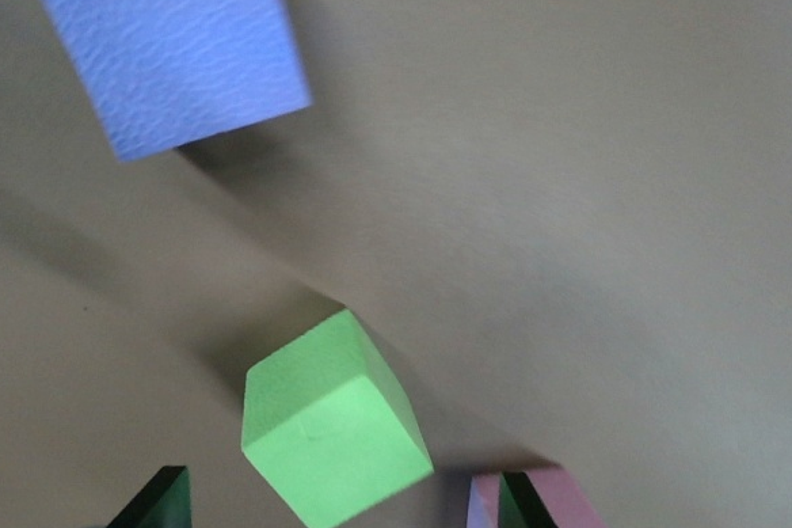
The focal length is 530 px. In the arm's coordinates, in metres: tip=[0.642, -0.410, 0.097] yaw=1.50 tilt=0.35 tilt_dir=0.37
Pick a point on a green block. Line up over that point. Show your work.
Green block: at (330, 430)
Going straight down, the gripper lands at: (333, 409)
Offset right in the picture ≈ -0.002 m
Offset up in the picture ≈ -0.010 m
Picture right, in the arm's axes = (cos(yaw), sin(yaw)) = (cos(1.50), sin(1.50)) = (0.071, 0.997)
Picture up, in the arm's axes = (-sin(yaw), cos(yaw)) = (-0.997, 0.071)
Move = offset right · picture right + offset up · picture up = -0.002 · (0.071, 0.997) + (-0.010) · (-0.997, 0.071) = (0.010, -0.003) m
Target = tip + move = (0.642, -0.410) + (0.010, -0.003) = (0.652, -0.413) m
Distance to move = √(0.010² + (-0.003)²) = 0.010 m
Lined up to begin with (within 0.02 m)? 0.010 < 0.02, so yes
